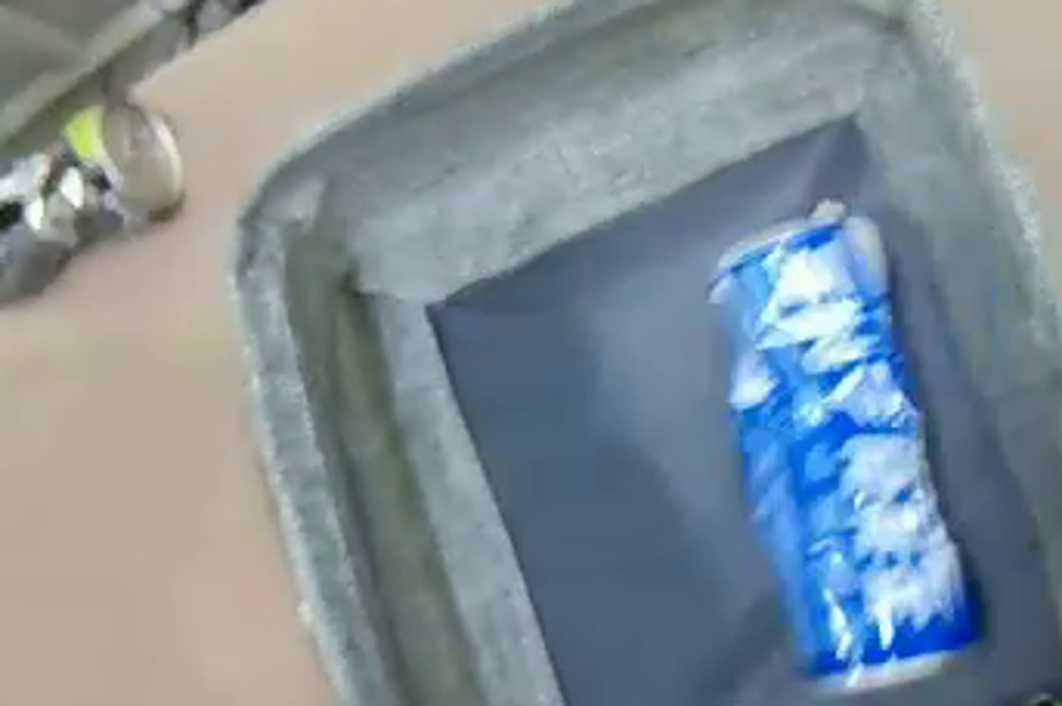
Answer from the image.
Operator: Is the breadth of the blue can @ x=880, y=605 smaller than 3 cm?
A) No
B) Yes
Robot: A) No
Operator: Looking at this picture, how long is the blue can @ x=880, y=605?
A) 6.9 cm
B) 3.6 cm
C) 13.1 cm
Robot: C) 13.1 cm
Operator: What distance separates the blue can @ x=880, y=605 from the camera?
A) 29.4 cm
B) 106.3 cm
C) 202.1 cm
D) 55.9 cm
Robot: A) 29.4 cm
